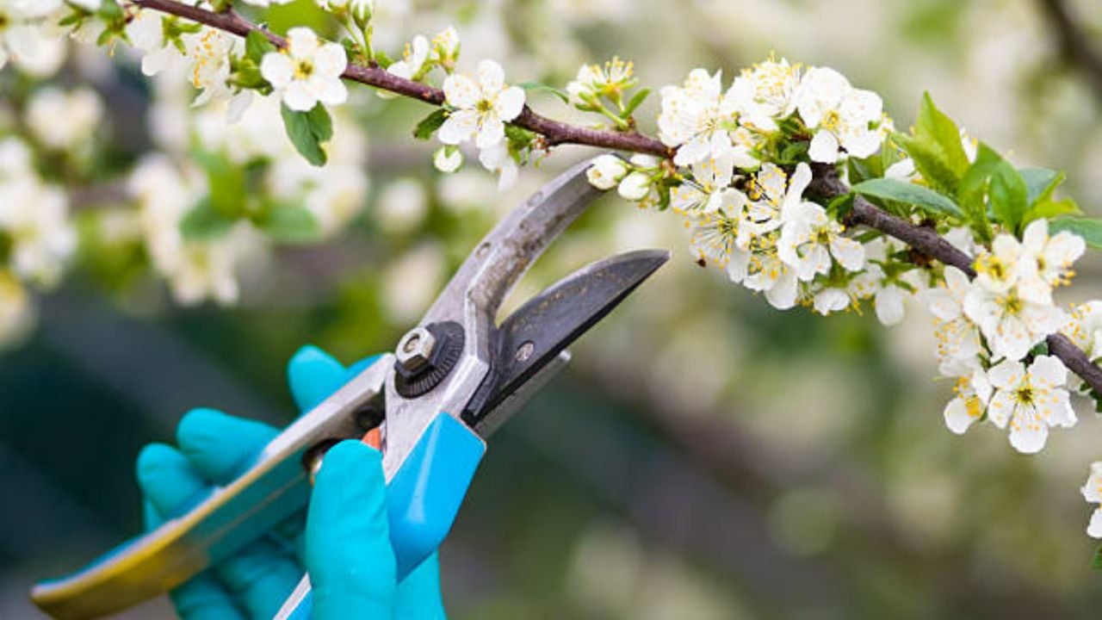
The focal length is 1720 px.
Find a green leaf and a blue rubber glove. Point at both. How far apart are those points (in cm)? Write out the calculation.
Green leaf: pixel (909, 195), depth ≈ 41.7 cm
Blue rubber glove: pixel (302, 538), depth ≈ 57.8 cm
Offset across the image ≈ 20.0 cm
Depth offset = 57.8 - 41.7 = 16.1 cm
Total distance = √(offset across the image² + depth offset²) = √(20.0² + 16.1²) = 25.7 cm
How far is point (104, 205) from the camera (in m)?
0.783
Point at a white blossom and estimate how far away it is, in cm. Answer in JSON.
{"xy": [952, 319], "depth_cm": 42.4}
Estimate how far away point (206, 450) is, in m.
0.586
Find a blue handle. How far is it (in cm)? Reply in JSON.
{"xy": [425, 495], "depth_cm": 47.3}
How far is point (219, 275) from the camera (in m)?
0.729
